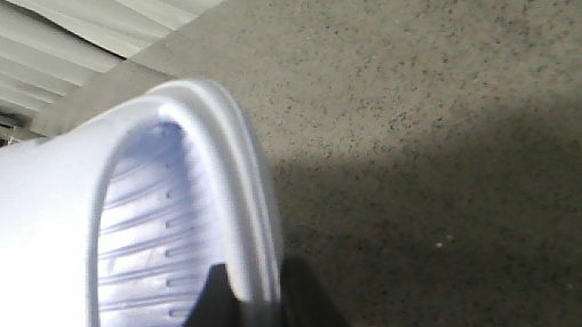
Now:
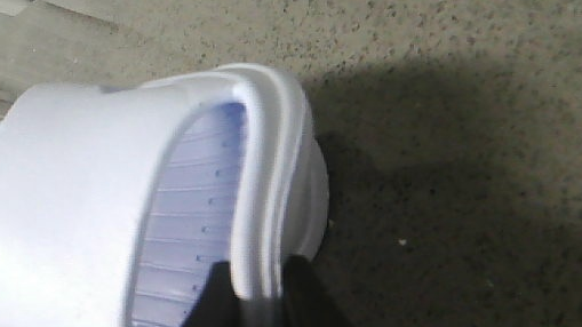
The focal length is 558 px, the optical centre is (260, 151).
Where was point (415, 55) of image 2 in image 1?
[458, 108]
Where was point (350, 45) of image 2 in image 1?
[409, 100]
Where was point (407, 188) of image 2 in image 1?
[452, 198]
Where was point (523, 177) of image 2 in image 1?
[530, 187]
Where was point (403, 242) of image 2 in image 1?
[449, 235]
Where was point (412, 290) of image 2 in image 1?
[455, 267]
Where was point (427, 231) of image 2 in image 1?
[466, 226]
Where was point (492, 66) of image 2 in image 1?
[510, 116]
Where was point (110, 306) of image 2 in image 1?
moved
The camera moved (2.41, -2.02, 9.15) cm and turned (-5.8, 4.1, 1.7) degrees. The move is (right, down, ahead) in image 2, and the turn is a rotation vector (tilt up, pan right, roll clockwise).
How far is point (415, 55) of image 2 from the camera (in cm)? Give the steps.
Match in image 1: (458, 108)
Lens distortion: small
Without the rotation = (458, 108) rotated by (5.8, -4.1, -1.7) degrees = (414, 47)
Shift in y = 47 - 55 = -8 px, too small to triangulate
Estimated depth ≈ 20.5 cm
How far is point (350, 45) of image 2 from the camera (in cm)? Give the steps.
Match in image 1: (409, 100)
Lens distortion: small
Without the rotation = (409, 100) rotated by (5.8, -4.1, -1.7) degrees = (366, 40)
Shift in x = 366 - 350 = 16 px
Pixels from centre = 366 - 260 = 106 px
Depth = (focal length · move right - pixels from centre · move ahead) / shift = (558 · 2.41 - 106 · 9.15) / 16 = (1344.78 - 969.9) / 16 = 374.88 / 16 = 23.4 cm
